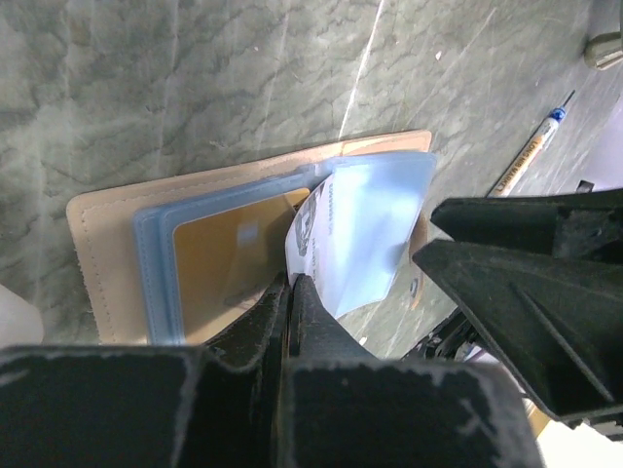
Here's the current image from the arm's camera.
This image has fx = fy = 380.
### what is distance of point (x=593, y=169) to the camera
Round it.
21 inches

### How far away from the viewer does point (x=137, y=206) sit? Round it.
4 inches

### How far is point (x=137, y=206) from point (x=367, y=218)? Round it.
4 inches

